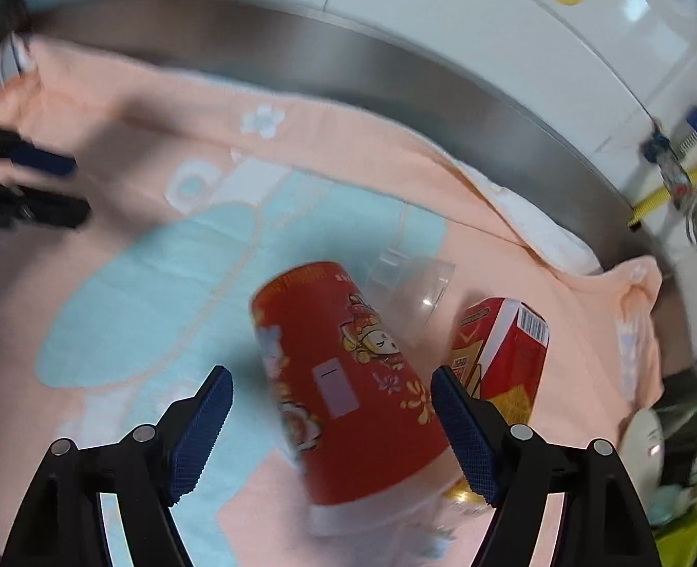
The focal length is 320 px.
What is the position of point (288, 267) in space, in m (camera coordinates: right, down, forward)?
(-0.043, -0.012, 0.226)

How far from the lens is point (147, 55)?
0.23 meters

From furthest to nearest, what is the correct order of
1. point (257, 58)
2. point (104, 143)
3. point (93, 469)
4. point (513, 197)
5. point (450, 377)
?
point (513, 197)
point (257, 58)
point (104, 143)
point (450, 377)
point (93, 469)

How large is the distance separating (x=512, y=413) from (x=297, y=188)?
0.23m

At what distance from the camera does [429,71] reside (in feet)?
0.77

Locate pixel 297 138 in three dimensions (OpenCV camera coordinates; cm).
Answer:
(-4.4, -13.0, 26.0)

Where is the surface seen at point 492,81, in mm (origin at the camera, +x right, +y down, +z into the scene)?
(145, -197, 241)

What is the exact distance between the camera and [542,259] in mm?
320

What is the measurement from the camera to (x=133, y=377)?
0.16 meters

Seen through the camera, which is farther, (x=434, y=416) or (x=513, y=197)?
(x=513, y=197)

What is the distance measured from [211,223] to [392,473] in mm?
204

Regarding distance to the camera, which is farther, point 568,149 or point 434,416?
point 568,149

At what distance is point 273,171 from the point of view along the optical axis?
0.26 meters

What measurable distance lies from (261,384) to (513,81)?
0.35 m

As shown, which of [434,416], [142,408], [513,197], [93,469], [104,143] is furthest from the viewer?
[513,197]

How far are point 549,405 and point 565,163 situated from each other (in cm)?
25.5

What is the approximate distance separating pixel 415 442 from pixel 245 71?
34.3 centimetres

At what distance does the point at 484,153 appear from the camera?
11.60 inches

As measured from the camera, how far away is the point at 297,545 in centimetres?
14.9

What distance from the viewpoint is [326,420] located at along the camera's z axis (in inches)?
4.48

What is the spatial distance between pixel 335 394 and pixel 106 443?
159 millimetres

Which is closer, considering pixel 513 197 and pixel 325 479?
pixel 325 479

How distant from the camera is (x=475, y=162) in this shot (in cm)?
30.7
